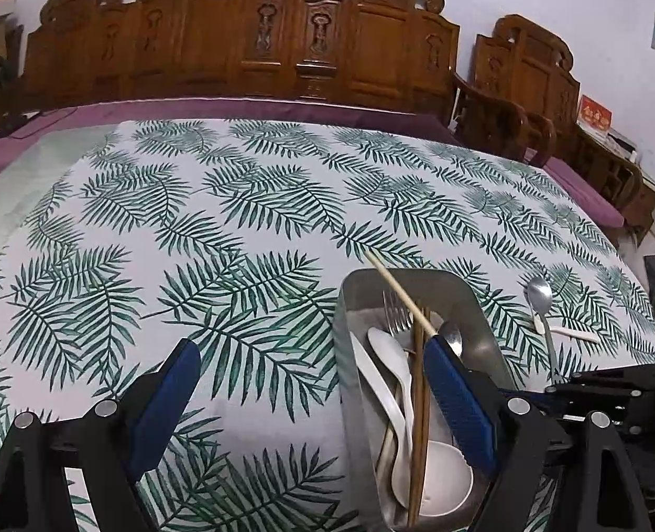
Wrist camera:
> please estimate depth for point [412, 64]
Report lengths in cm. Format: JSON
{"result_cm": 111.9}
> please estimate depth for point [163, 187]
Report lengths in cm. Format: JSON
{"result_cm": 40.8}
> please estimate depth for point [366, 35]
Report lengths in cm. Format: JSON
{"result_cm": 104.9}
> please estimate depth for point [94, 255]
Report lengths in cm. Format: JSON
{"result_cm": 29.5}
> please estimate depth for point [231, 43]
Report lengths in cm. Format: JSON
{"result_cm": 101.5}
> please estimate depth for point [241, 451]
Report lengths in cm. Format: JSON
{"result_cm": 19.4}
